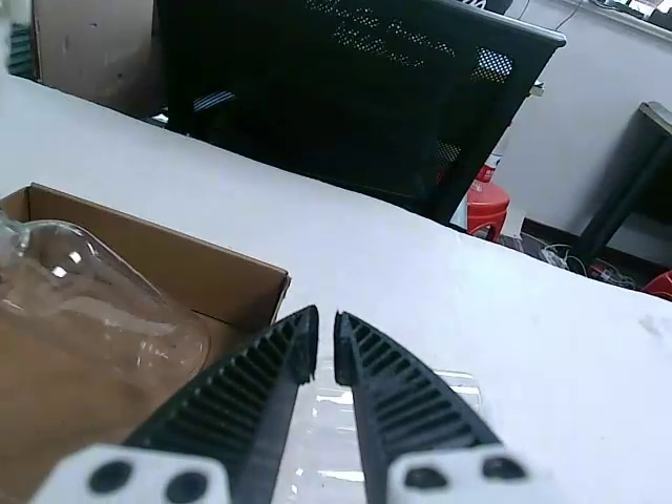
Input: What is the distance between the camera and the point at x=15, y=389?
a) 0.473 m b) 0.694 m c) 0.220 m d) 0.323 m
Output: c) 0.220 m
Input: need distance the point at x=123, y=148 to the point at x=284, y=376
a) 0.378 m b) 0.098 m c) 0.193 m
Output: a) 0.378 m
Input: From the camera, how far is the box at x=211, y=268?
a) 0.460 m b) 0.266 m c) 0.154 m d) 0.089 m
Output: b) 0.266 m
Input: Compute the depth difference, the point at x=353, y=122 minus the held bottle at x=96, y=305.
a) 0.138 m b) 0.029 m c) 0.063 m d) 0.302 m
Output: d) 0.302 m
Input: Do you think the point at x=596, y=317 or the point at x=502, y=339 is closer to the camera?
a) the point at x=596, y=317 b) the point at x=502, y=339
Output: b) the point at x=502, y=339
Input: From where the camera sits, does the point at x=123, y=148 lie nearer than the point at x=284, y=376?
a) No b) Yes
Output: a) No
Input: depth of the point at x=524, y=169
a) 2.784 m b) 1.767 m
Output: b) 1.767 m
